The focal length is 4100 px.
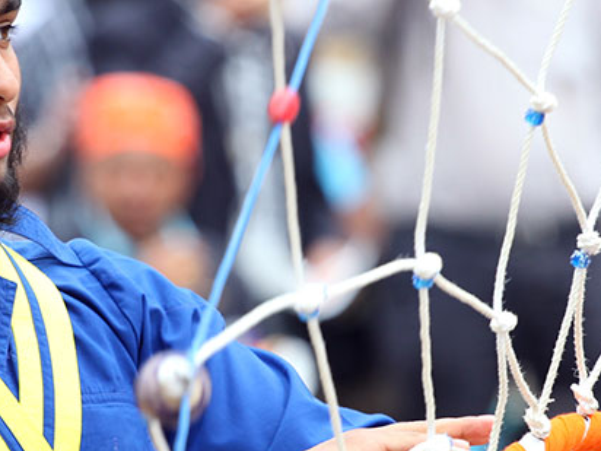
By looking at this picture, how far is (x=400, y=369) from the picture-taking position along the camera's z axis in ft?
35.0

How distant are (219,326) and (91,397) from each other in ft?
1.02

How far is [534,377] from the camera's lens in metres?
10.5

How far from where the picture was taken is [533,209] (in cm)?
1065

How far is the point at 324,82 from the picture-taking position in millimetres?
15493

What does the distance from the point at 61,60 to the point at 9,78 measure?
677 centimetres

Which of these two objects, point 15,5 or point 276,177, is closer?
point 15,5

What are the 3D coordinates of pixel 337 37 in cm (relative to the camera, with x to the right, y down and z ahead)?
(11, -55, 1193)

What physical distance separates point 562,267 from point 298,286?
6.69m

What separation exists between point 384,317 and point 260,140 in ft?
2.89

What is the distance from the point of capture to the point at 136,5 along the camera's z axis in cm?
1188

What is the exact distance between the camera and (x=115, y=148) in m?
10.7

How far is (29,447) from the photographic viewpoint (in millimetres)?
4299

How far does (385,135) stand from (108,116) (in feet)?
2.64

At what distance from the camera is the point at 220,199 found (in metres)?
11.5

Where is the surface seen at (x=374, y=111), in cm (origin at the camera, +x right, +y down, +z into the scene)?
(20, -31, 1136)

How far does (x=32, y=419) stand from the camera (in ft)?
14.3

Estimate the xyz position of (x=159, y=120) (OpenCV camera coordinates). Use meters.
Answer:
(-0.37, -0.27, 10.74)

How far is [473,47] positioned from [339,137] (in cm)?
390

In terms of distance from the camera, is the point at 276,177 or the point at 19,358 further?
the point at 276,177
